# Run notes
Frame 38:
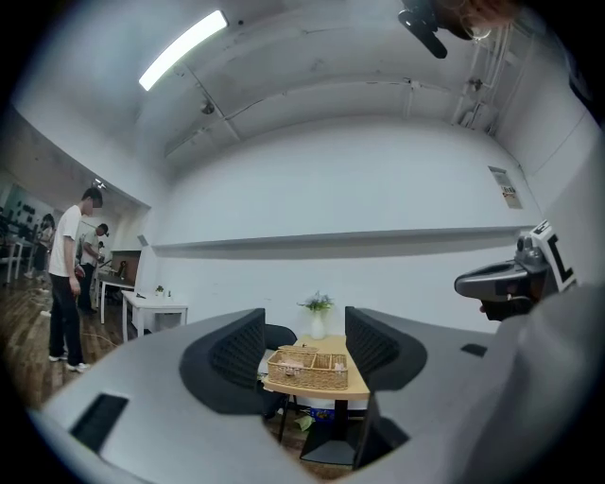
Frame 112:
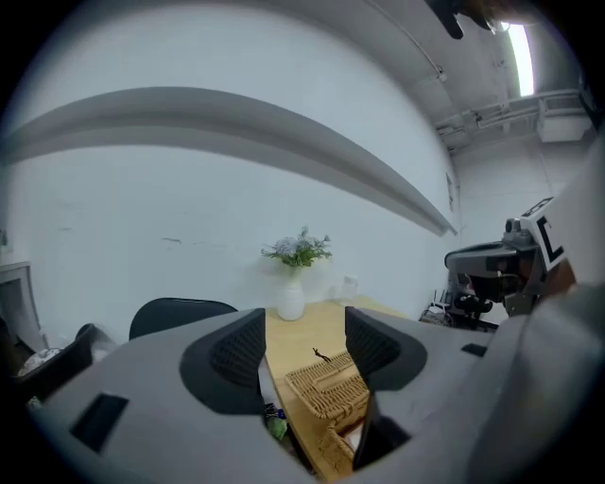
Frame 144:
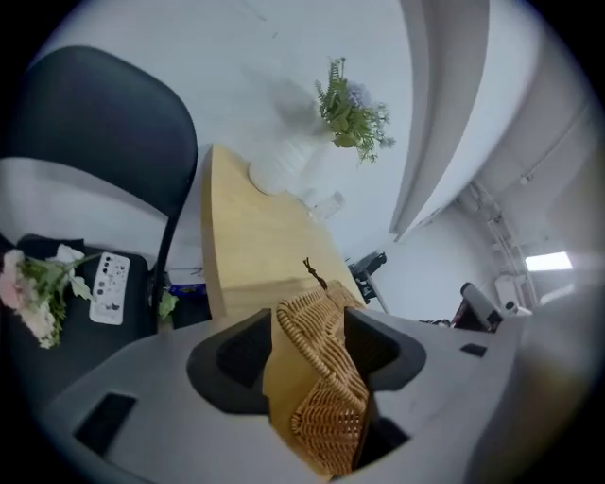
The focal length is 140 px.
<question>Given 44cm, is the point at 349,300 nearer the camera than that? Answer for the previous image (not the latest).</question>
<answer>no</answer>
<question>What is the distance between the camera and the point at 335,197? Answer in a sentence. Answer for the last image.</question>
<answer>The estimated depth of the point at 335,197 from the camera is 50.8cm.</answer>
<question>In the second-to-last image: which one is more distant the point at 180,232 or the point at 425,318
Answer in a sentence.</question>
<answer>Comparing the point at 180,232 with the point at 425,318, the object at greater depth is the point at 425,318.</answer>
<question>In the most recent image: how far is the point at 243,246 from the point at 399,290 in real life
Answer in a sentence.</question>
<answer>The point at 243,246 lies at a distance from the point at 399,290 of about 309.3cm.</answer>
